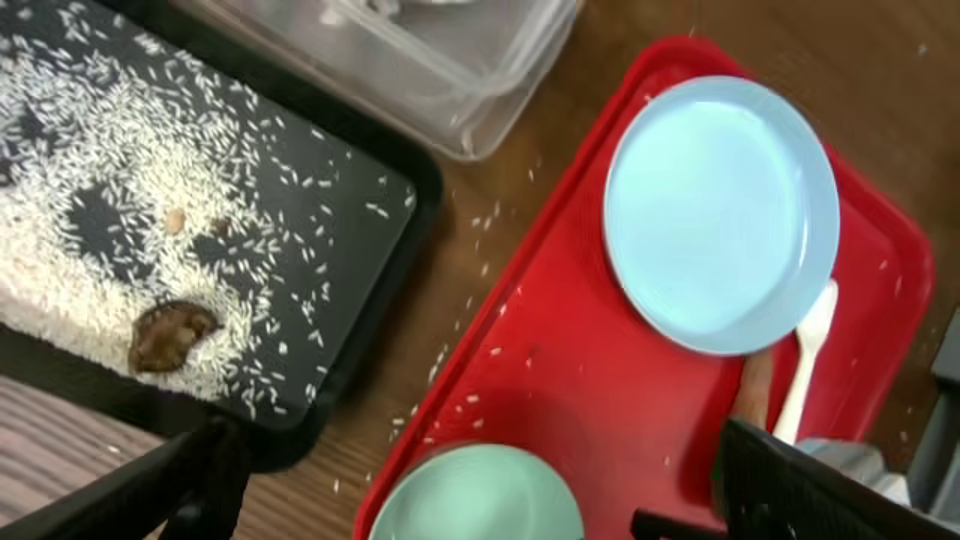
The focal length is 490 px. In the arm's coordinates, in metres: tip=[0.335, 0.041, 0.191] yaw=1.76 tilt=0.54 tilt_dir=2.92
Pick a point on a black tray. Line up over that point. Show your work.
Black tray: pixel (371, 321)
Going straight down, the gripper lands at: (401, 337)
Gap right in the picture ~ -0.018 m
Gap up in the picture ~ 0.011 m
Picture right, in the arm's axes = (cos(yaw), sin(yaw)) = (cos(1.76), sin(1.76)) = (-0.188, 0.982)
Picture up, in the arm's axes = (-sin(yaw), cos(yaw)) = (-0.982, -0.188)
Move = gap right * picture right + gap up * picture up = -0.018 * (-0.188, 0.982) + 0.011 * (-0.982, -0.188) = (-0.007, -0.020) m
Goal = tip + move = (0.335, 0.041) + (-0.007, -0.020) = (0.328, 0.021) m
Length of the move = sqrt((-0.007)**2 + (-0.020)**2) = 0.021 m
Lined up before moving (within 0.02 m)? 0.021 >= 0.02, so no
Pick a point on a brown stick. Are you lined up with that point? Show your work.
Brown stick: pixel (750, 393)
Going straight down, the gripper lands at: (401, 337)
Gap right in the picture ~ 0.236 m
Gap up in the picture ~ -0.041 m
Picture right, in the arm's axes = (cos(yaw), sin(yaw)) = (cos(1.76), sin(1.76)) = (-0.188, 0.982)
Picture up, in the arm's axes = (-sin(yaw), cos(yaw)) = (-0.982, -0.188)
Move = gap right * picture right + gap up * picture up = 0.236 * (-0.188, 0.982) + (-0.041) * (-0.982, -0.188) = (-0.004, 0.239) m
Goal = tip + move = (0.335, 0.041) + (-0.004, 0.239) = (0.331, 0.280) m
Length of the move = sqrt((-0.004)**2 + 0.239**2) = 0.239 m
Lined up (within 0.02 m)? 0.239 >= 0.02, so no
